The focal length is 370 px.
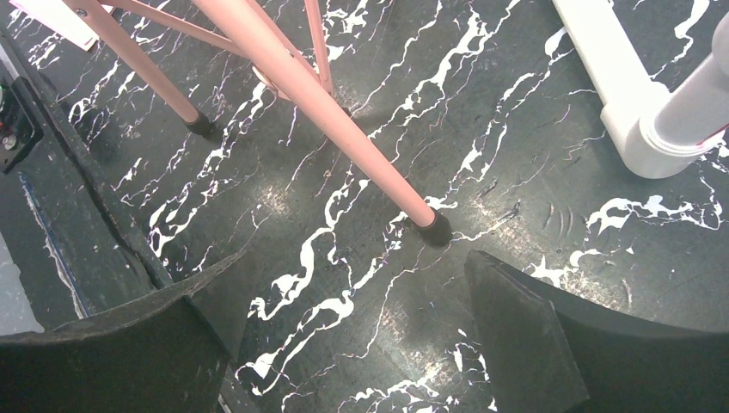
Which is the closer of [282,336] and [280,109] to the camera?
[282,336]

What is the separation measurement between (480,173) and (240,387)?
0.782ft

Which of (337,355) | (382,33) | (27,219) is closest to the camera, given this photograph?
(337,355)

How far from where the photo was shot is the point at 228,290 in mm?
119

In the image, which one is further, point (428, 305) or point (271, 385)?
point (271, 385)

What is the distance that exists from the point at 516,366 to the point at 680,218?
0.179 m

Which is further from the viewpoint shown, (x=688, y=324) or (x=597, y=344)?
(x=688, y=324)

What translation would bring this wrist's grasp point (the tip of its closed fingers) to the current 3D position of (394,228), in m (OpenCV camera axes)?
(0.023, -0.006, 0.118)

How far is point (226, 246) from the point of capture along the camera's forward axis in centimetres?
31.5

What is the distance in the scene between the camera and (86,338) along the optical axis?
0.062 m

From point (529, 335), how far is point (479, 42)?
24.3 centimetres

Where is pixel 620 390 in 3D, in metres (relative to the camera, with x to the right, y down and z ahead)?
(0.042, 0.030, 0.061)

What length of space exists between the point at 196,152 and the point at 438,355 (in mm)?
276

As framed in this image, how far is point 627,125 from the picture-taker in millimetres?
203

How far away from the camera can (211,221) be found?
0.325 meters

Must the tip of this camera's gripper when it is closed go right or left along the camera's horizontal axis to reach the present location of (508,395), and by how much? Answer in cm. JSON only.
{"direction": "right", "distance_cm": 4.3}

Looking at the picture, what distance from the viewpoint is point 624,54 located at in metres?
0.214

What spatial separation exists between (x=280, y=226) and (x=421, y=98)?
149mm

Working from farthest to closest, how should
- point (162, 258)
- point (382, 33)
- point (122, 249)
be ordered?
point (122, 249) → point (162, 258) → point (382, 33)

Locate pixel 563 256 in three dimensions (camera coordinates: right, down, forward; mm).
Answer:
(121, 28, 226)

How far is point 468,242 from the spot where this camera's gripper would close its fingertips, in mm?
121

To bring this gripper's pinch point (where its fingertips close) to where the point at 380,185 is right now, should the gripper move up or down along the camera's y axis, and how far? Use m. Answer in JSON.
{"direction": "up", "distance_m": 0.032}

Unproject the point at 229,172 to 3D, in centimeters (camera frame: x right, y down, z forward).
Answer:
(-12.0, -3.4, 33.0)

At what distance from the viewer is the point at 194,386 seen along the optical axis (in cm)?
9.6

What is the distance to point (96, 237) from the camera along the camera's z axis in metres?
0.376

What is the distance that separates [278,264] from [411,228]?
109 millimetres

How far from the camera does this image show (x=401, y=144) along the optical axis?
27.9 cm
